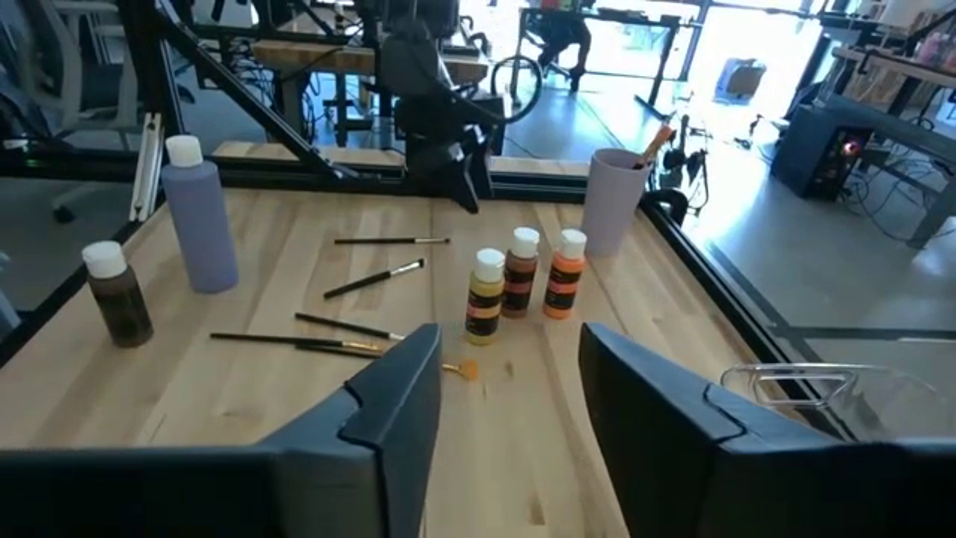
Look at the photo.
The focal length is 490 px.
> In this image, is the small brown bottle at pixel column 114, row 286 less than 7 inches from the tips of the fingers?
Nope
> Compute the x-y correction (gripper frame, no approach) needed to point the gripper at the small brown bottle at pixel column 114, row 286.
Left by 12.7 inches and down by 4.2 inches
